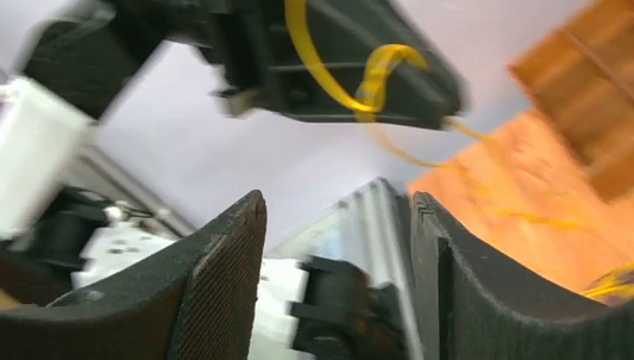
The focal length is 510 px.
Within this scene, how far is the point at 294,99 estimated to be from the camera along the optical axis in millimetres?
224

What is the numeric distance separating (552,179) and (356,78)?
0.455 meters

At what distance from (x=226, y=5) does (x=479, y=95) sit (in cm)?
58.7

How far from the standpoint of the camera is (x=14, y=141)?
371mm

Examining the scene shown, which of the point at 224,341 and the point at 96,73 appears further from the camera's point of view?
the point at 96,73

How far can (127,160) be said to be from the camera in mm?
779

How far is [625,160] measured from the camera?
18.54 inches

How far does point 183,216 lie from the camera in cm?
84.2

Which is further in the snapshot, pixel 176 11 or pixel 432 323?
pixel 176 11

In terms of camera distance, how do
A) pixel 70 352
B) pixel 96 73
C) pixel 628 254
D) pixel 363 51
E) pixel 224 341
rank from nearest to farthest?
pixel 70 352, pixel 224 341, pixel 363 51, pixel 96 73, pixel 628 254

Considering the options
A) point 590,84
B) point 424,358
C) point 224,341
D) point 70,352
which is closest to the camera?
point 70,352

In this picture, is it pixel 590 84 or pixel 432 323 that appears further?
pixel 590 84

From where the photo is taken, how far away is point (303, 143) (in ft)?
2.515

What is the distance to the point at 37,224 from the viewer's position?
456 mm

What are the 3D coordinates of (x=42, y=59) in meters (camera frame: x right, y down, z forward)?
(-0.163, -0.072, 0.312)

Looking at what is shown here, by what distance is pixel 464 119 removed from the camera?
74.2 centimetres

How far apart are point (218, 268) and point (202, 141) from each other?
2.234ft

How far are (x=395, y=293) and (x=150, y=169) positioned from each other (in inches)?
16.25

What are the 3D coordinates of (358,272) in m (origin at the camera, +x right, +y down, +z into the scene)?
(0.041, 0.088, 0.503)

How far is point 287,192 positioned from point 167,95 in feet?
0.763

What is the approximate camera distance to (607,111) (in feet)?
1.761

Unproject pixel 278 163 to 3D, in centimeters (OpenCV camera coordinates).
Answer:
(-5.6, -2.6, 78.7)
